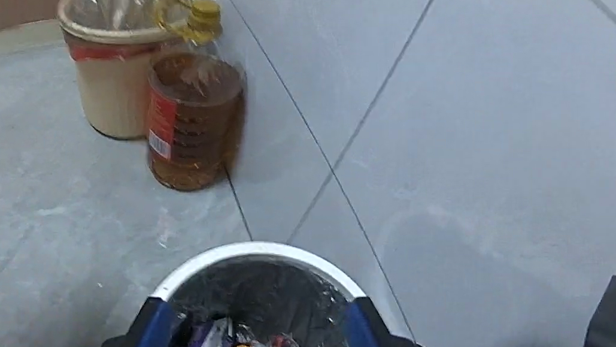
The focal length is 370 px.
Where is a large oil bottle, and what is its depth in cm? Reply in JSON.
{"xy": [196, 121], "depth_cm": 56.5}
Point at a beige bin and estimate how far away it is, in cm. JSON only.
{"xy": [109, 68], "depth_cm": 55.7}
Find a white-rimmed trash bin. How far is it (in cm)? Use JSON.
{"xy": [258, 250], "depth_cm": 36.7}
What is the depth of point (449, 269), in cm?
26.9
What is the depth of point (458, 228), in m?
0.255
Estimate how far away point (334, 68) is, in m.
0.370
